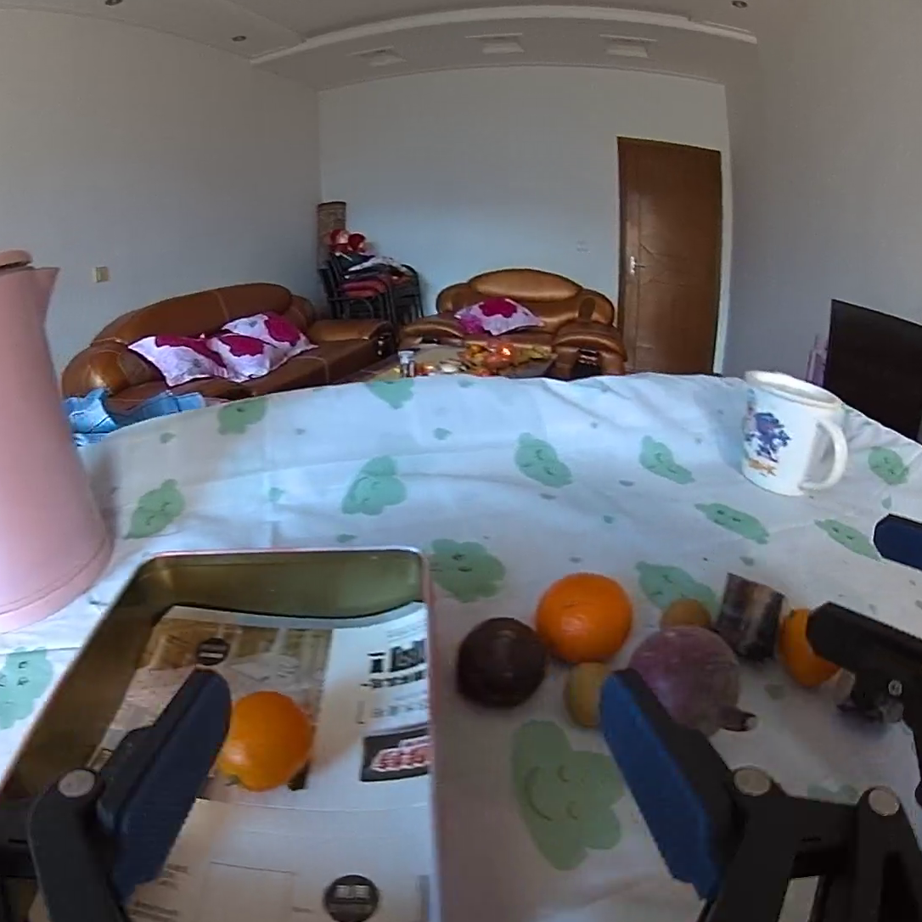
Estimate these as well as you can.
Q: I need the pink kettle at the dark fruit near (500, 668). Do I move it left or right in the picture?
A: Right
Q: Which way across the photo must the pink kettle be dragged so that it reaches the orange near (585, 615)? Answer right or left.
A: Right
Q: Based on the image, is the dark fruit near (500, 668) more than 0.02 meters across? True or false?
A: True
